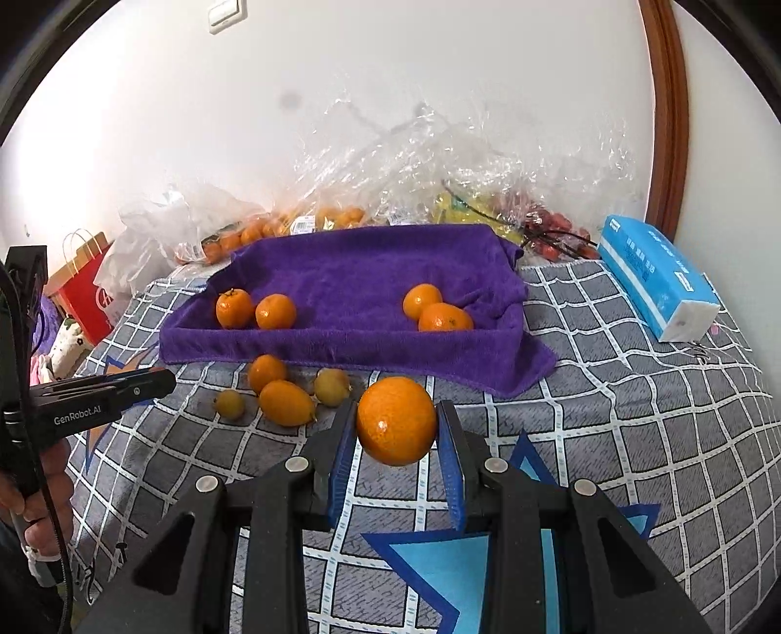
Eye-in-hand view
**Question:** is a 4 cm opening between the fingers too small for the orange @ [397, 420]?
(1) No
(2) Yes
**Answer:** 1

**Question:** i need to know: does the purple towel @ [351, 273] go farther from the camera or closer to the camera when it's moved to the orange @ [397, 420]?
(1) closer
(2) farther
**Answer:** 1

**Question:** Which way in the image, up or down, should the robot move the orange @ [397, 420] to put it at the purple towel @ [351, 273]?
(1) down
(2) up
**Answer:** 2

